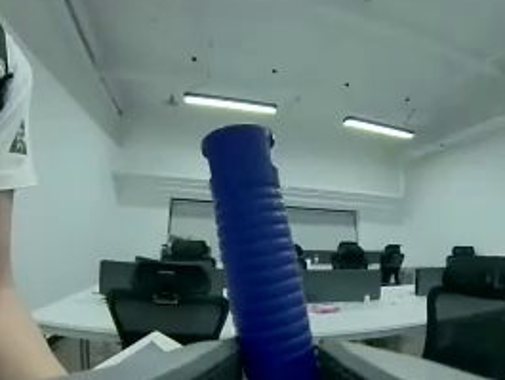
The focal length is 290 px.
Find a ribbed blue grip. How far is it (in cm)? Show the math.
Pixel: (254, 226)
Opposite edges: (229, 296), (302, 283)
Size in the image = √((302 - 229)² + (296 - 283)²) = 74 px
Real size ≈ 2.7 cm
Depth = focal length · real size / size in the image = 290 · 2.7 / 74 = 10.6 cm
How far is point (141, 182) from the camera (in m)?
4.71
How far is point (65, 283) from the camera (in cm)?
283.4
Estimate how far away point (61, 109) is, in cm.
281.9
